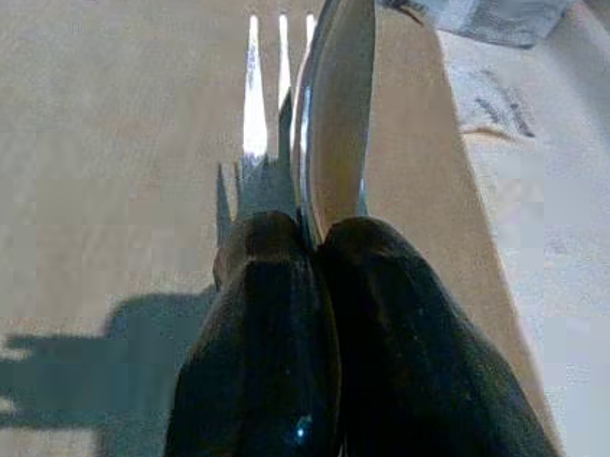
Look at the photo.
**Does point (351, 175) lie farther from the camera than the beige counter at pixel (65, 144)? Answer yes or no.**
no

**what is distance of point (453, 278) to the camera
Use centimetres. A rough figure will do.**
22

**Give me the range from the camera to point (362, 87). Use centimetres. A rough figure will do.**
14

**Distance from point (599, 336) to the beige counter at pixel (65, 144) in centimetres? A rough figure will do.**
21

